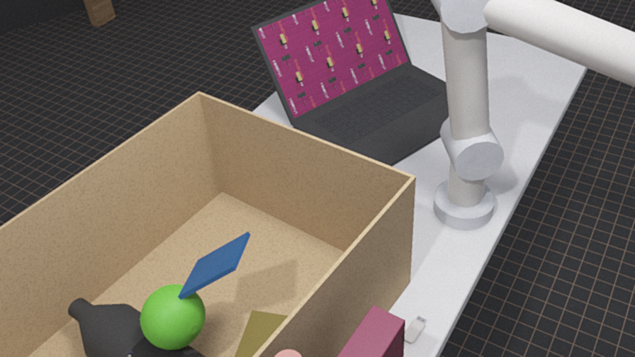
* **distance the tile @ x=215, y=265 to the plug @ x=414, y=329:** 0.308 meters
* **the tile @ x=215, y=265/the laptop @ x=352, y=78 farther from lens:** the laptop
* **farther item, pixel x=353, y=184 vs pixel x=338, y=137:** pixel x=338, y=137
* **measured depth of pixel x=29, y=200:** 2.199 meters
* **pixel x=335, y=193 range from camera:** 0.902 meters
